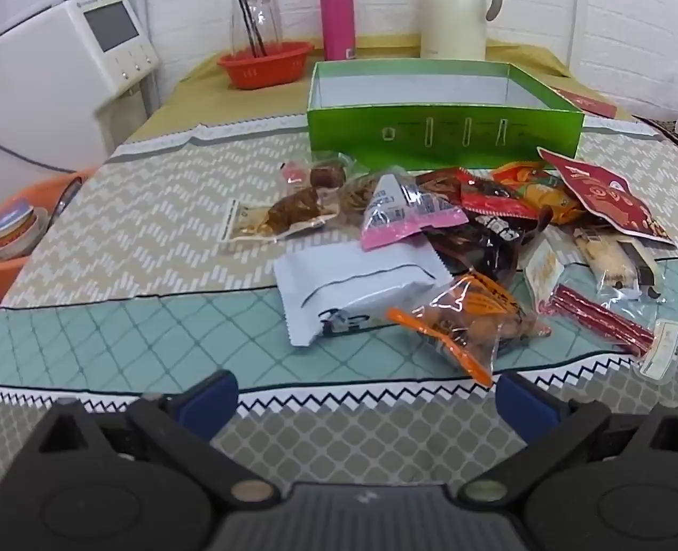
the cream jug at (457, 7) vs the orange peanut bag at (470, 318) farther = cream jug
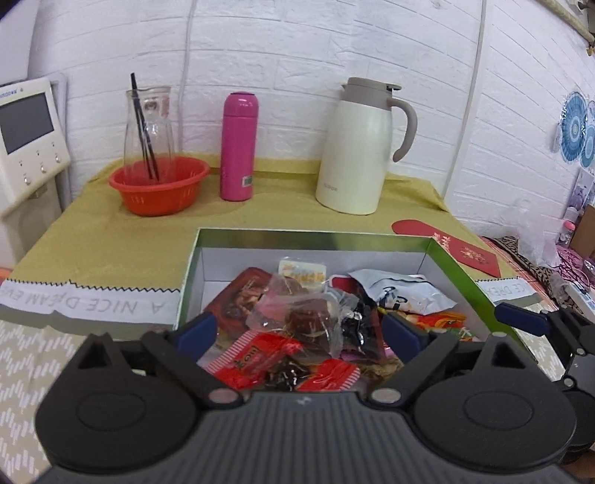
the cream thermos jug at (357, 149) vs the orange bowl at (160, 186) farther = cream thermos jug
